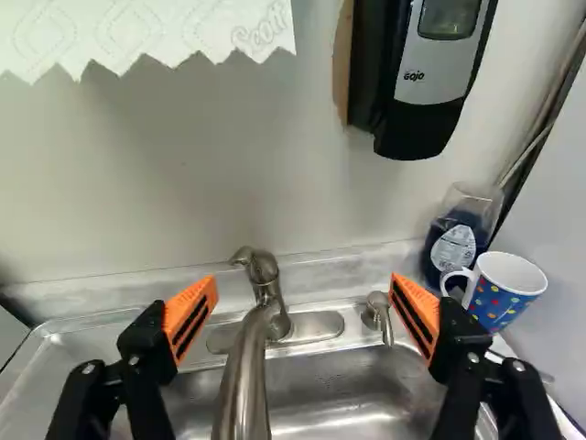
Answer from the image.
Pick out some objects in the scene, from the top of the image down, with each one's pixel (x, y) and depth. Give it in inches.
1. black soap dispenser: [415, 64]; 8.0 in
2. blue dish soap bottle: [463, 227]; 13.8 in
3. polka dot mug: [501, 286]; 12.0 in
4. metal faucet: [375, 316]; 16.4 in
5. stainless steel sink: [349, 385]; 17.2 in
6. metal faucet: [242, 411]; 6.4 in

